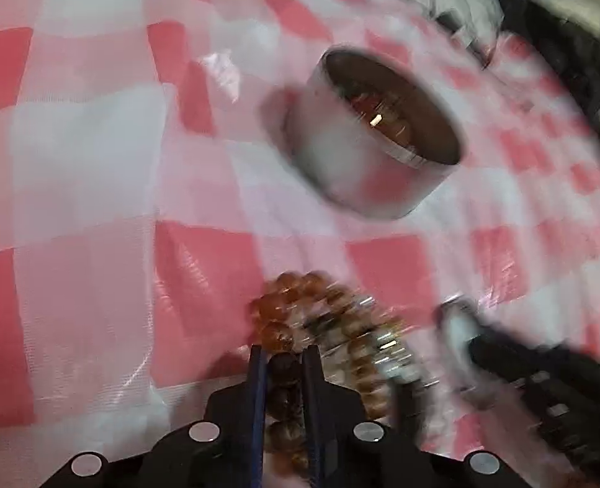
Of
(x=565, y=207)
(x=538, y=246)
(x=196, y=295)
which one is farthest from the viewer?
(x=565, y=207)

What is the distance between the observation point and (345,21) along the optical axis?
308 millimetres

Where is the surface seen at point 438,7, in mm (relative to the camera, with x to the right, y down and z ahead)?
(273, -460, 604)

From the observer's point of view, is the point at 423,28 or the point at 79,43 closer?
the point at 79,43

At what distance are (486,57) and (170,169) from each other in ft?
2.37

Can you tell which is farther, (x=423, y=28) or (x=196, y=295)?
(x=423, y=28)

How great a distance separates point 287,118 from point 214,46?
0.202 ft

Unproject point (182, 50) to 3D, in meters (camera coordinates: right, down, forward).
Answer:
(-0.053, -0.090, 0.155)

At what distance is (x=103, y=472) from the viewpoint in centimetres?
5.9

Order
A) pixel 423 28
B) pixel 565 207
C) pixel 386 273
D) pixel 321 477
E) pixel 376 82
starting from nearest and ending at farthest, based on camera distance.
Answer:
1. pixel 321 477
2. pixel 386 273
3. pixel 376 82
4. pixel 565 207
5. pixel 423 28

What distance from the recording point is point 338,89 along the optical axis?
0.23m

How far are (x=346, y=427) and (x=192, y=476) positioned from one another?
0.122 feet

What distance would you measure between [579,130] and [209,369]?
78.6 cm

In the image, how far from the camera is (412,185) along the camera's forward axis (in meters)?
0.19

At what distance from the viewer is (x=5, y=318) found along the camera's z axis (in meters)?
0.08

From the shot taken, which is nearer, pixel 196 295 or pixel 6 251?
pixel 6 251

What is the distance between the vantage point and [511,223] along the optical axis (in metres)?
0.28

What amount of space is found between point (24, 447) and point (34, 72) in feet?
0.43

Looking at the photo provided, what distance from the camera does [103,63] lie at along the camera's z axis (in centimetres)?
12.6

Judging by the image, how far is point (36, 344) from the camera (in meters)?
0.08

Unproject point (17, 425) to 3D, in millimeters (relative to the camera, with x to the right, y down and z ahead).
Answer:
(-74, 47, 71)

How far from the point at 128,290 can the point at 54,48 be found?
4.41 inches

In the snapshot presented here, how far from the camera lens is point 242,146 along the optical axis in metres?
0.18
